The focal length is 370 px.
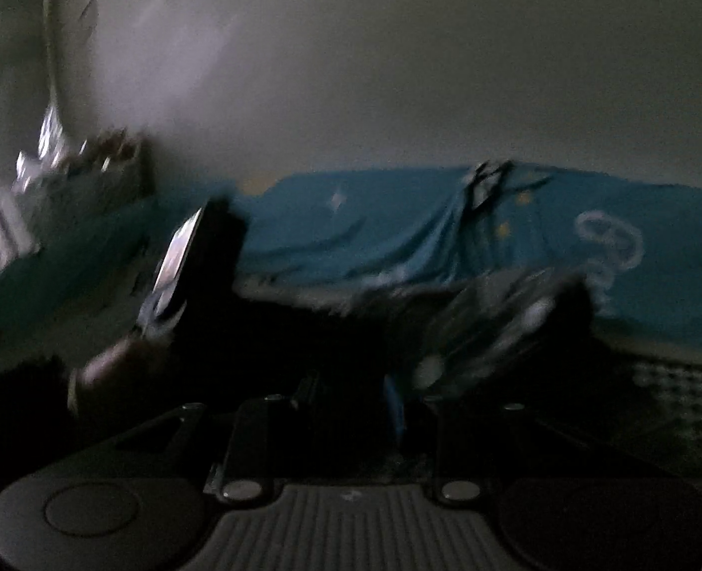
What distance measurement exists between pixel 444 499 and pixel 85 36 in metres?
1.49

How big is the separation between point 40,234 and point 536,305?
0.92m

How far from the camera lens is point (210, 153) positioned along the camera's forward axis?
717 mm

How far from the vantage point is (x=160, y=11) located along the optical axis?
2.036ft

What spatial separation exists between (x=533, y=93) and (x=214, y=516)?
0.51 m

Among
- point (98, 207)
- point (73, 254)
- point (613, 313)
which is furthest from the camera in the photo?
point (98, 207)

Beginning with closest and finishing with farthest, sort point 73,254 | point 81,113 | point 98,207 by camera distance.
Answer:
point 73,254
point 98,207
point 81,113

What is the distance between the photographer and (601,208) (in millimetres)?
335

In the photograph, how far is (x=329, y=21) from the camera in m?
0.48

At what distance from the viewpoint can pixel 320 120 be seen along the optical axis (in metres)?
0.57

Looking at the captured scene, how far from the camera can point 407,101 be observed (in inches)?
19.10

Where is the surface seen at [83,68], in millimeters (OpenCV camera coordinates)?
(-932, -760, 871)

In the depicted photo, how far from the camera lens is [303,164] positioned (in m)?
0.62

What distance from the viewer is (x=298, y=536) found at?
4.6cm

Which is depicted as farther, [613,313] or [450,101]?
[450,101]

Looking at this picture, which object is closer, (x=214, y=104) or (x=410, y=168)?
(x=410, y=168)

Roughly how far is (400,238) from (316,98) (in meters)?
0.28

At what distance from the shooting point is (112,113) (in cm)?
85.3

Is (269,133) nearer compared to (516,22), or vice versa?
(516,22)

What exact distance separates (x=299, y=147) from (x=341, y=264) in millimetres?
236

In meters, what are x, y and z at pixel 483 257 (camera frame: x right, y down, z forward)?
(0.154, -0.033, 0.414)

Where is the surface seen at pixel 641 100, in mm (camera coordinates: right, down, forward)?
(358, -230, 309)

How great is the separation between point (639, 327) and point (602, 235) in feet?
0.37
